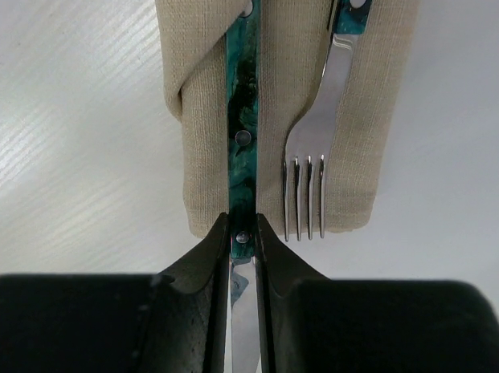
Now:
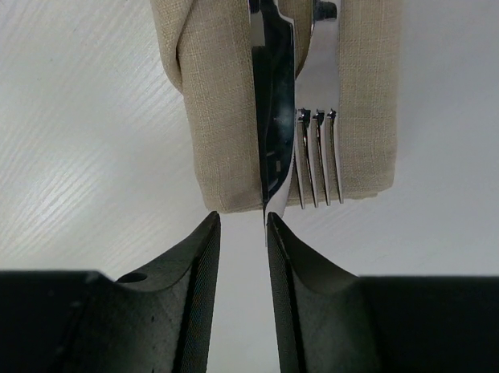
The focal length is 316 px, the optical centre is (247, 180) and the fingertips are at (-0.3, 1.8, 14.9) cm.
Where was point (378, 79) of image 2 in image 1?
[371, 131]
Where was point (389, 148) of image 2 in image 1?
[370, 190]
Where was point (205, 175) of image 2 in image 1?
[193, 203]
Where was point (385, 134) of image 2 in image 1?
[369, 178]
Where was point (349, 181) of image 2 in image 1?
[330, 218]
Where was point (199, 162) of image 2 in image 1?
[189, 190]
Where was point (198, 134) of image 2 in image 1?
[193, 165]
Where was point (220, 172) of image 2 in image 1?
[209, 201]
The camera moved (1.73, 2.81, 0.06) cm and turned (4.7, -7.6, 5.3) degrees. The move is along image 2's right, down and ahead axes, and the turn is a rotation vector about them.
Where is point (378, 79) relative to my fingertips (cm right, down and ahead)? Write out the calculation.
Same point in image 1: (371, 131)
Lens distortion: small
Without the rotation = (371, 131) rotated by (-4.7, 7.6, -5.3) degrees = (416, 141)
Disparity in y = 141 - 79 = 62 px
Pixels from centre = 141 - 180 = -39 px
Depth = (focal length × move down - pixels from centre × move ahead) / disparity = (316 × 2.81 - (-39) × 0.06) / 62 = (887.96 - (-2.34)) / 62 = 890.3 / 62 = 14.4 cm
Right of the camera = (x - centre x) × depth / focal length = (378 - 247) × 14.4 / 316 = 6.0 cm
Down from the camera = (y - centre y) × depth / focal length = (79 - 180) × 14.4 / 316 = -4.6 cm
Offset = (right, down, depth) - fingertips = (6.0, -4.6, 14.4) - (-0.3, 1.8, 14.9) = (6.3, -6.4, -0.5) cm
Between the fingers? no
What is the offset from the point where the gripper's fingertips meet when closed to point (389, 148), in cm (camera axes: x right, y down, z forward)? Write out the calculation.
Same point in image 1: (370, 190)
Lens distortion: small
Without the rotation = (370, 190) rotated by (-4.7, 7.6, -5.3) degrees = (424, 203)
Disparity in y = 203 - 148 = 55 px
Pixels from centre = 203 - 180 = 23 px
Depth = (focal length × move down - pixels from centre × move ahead) / disparity = (316 × 2.81 - 23 × 0.06) / 55 = (887.96 - 1.38) / 55 = 886.58 / 55 = 16.1 cm
Right of the camera = (x - centre x) × depth / focal length = (389 - 247) × 16.1 / 316 = 7.2 cm
Down from the camera = (y - centre y) × depth / focal length = (148 - 180) × 16.1 / 316 = -1.6 cm
Offset = (right, down, depth) - fingertips = (7.2, -1.6, 16.1) - (-0.3, 1.8, 14.9) = (7.5, -3.4, 1.2) cm
Between the fingers? no
